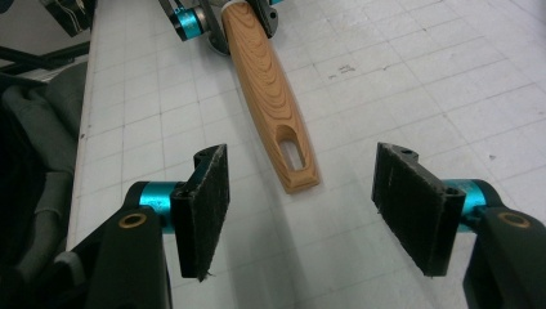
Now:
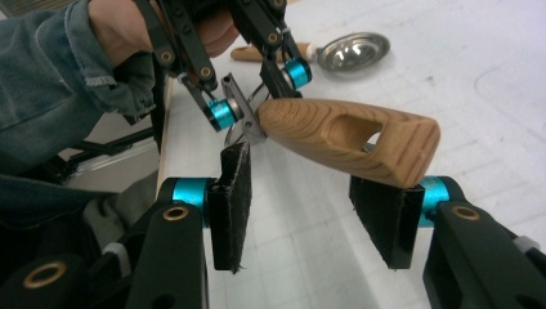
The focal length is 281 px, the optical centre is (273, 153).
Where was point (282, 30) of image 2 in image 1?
out of view
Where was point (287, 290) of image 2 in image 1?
[230, 137]
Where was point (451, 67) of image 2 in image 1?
out of view
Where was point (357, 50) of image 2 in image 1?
out of view
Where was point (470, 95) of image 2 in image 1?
out of view
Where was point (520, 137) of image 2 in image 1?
out of view
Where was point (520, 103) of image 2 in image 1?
out of view
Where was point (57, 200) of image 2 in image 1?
out of view
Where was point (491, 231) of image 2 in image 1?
on the gripper
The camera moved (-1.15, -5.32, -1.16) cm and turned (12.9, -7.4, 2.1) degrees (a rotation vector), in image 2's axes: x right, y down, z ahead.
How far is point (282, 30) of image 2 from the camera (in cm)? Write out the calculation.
Same point in image 1: out of view, so can't triangulate
Depth ~ 16.4 cm
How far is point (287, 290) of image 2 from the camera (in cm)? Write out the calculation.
Same point in image 1: (230, 137)
Lens distortion: small
Corrected for the turn = (230, 137) rotated by (-12.9, 7.4, -2.1) degrees = (267, 202)
Shift in y = 202 - 290 = -88 px
Pixels from centre = 202 - 153 = 49 px
Depth = (focal length * move down - pixels from centre * move ahead) / shift = (281 * (-5.32) - 49 * (-1.16)) / (-88) = (-1494.92 - (-56.84)) / (-88) = -1438.08 / (-88) = 16.3 cm
